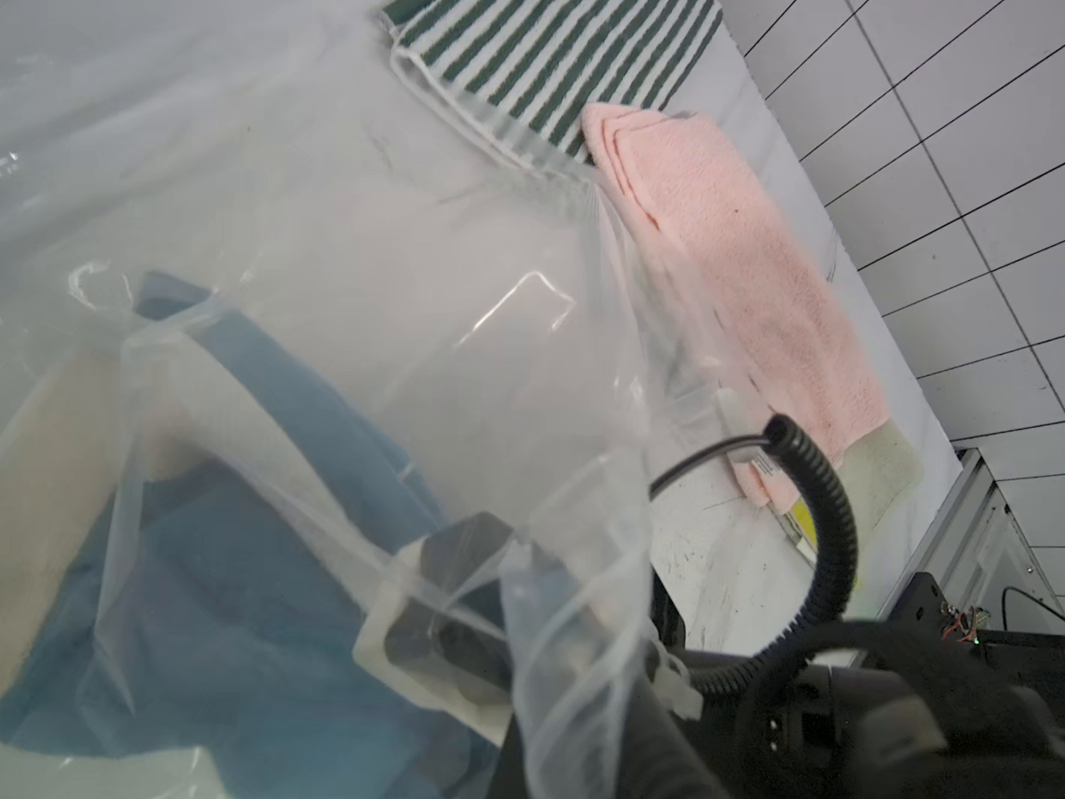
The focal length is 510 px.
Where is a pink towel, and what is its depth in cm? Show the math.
Location: (674, 166)
Edge pixels: (627, 107), (859, 437)
Span in pixels = sqrt((859 - 627)^2 + (437 - 107)^2) = 403 px
Actual span ≈ 33.4 cm
Distance = focal length * actual span / span in pixels = 510 * 33.4 / 403 = 42.3 cm
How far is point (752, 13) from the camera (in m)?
0.571
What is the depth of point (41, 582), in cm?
20.9
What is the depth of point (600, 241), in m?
0.382
